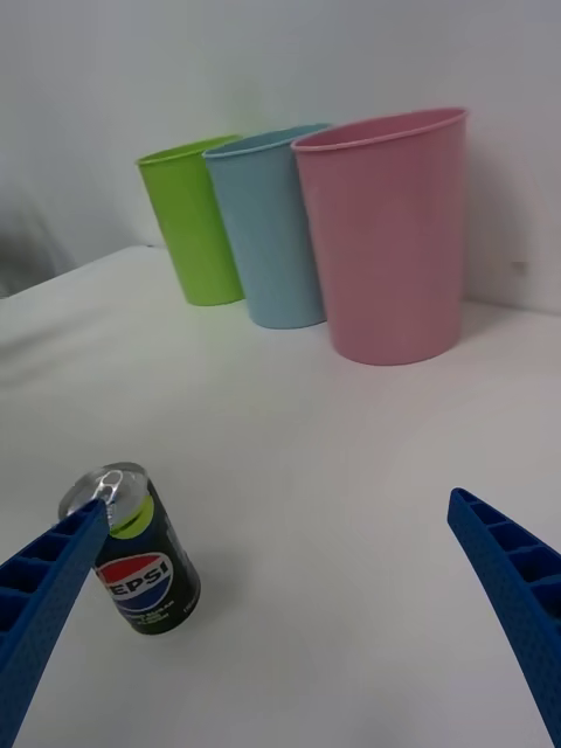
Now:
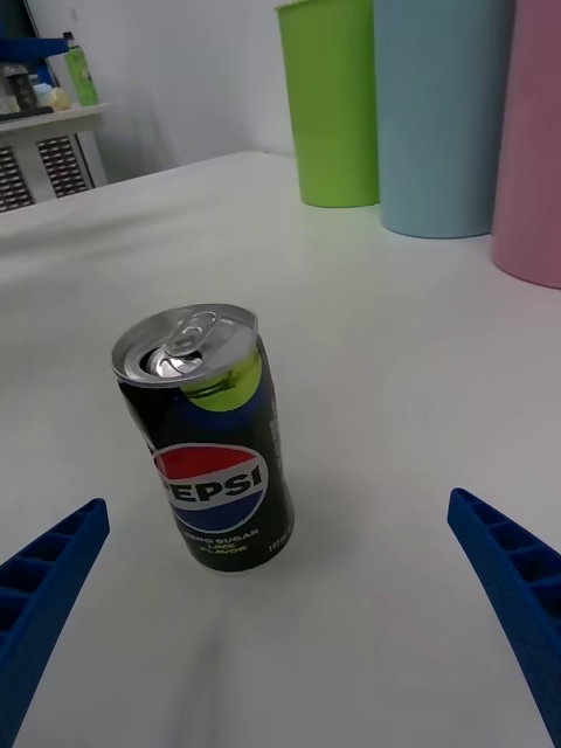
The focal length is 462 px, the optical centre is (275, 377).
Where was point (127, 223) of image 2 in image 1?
[31, 341]
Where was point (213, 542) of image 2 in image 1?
[145, 616]
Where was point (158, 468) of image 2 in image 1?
[100, 578]
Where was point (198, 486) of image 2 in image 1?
[127, 583]
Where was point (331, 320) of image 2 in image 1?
[215, 418]
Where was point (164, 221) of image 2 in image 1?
[65, 335]
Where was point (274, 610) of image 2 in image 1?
[193, 652]
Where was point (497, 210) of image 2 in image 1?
[326, 310]
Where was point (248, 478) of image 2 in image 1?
[158, 570]
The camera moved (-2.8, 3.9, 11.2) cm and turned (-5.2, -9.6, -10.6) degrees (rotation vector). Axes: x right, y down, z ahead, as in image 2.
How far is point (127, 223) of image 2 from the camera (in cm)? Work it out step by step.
Same point in image 1: (31, 341)
Lens distortion: small
With the camera's turn undone = (31, 341) rotated by (5.2, 9.6, 10.6) degrees = (133, 267)
Disparity in y = 267 − 223 = 44 px
Pixels from centre = 267 − 377 = -110 px
Depth = (focal length × move down − pixels from centre × move ahead) ÷ disparity = (462 × 3.9 − (-110) × 11.2) ÷ 44 = (1801.8 − (-1232)) ÷ 44 = 3033.8 ÷ 44 = 69.0 cm
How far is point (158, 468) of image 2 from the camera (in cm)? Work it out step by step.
Same point in image 1: (100, 578)
Lens distortion: small
With the camera's turn undone = (100, 578) rotated by (5.2, 9.6, 10.6) degrees = (161, 496)
Disparity in y = 496 − 468 = 28 px
Pixels from centre = 496 − 377 = 119 px
Depth = (focal length × move down − pixels from centre × move ahead) ÷ disparity = (462 × 3.9 − 119 × 11.2) ÷ 28 = (1801.8 − 1332.8) ÷ 28 = 469 ÷ 28 = 16.8 cm
